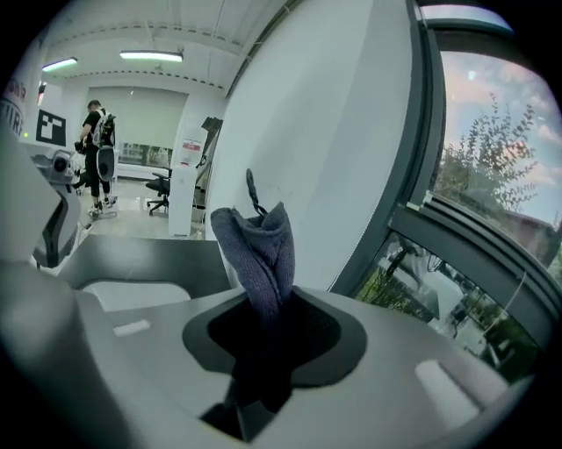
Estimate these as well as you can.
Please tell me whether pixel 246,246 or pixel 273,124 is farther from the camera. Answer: pixel 273,124
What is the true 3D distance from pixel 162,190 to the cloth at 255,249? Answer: roughly 235.9 centimeters
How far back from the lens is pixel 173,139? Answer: roughly 273.1 centimeters
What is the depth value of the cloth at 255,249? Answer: roughly 9.1 centimeters
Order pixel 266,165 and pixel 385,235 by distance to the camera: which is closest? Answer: pixel 266,165
